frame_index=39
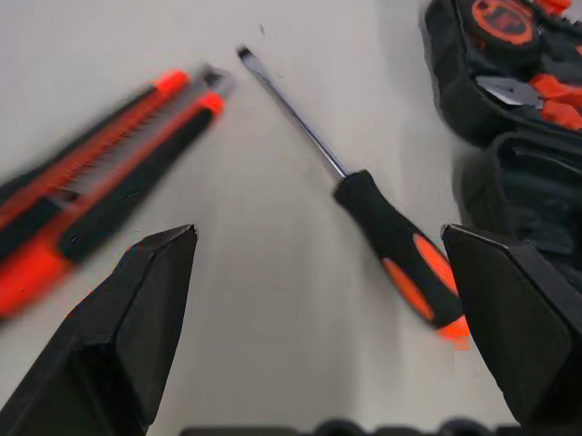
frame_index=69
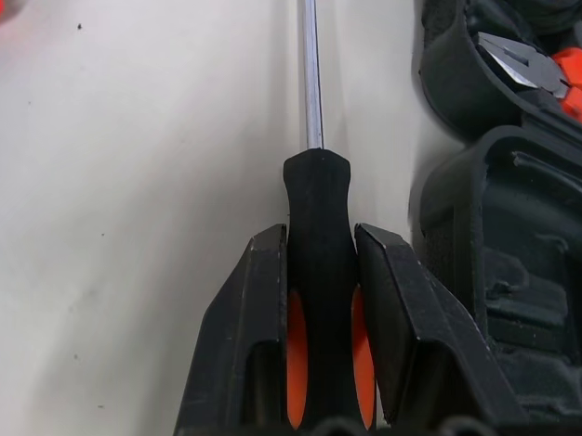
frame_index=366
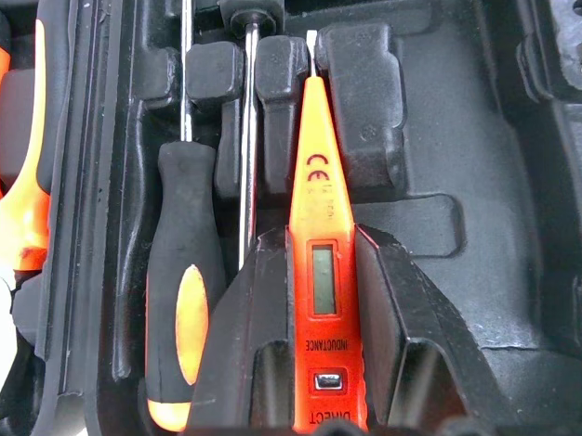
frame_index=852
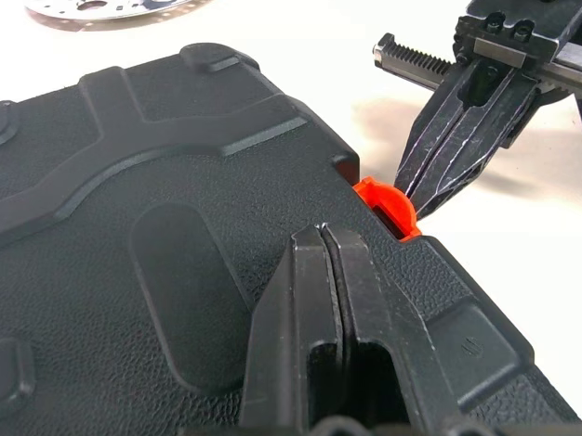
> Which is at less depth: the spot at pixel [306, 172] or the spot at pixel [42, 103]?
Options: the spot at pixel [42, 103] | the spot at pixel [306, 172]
the spot at pixel [306, 172]
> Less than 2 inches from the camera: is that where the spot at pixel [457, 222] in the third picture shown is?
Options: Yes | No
No
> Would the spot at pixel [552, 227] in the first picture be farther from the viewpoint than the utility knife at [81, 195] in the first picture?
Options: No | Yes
Yes
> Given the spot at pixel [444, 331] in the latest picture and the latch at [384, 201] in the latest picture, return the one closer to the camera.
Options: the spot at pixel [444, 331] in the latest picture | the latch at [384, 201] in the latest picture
the spot at pixel [444, 331] in the latest picture
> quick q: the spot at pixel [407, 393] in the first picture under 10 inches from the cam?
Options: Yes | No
Yes
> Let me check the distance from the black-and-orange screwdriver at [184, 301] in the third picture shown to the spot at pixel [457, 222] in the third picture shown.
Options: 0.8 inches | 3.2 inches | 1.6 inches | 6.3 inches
3.2 inches
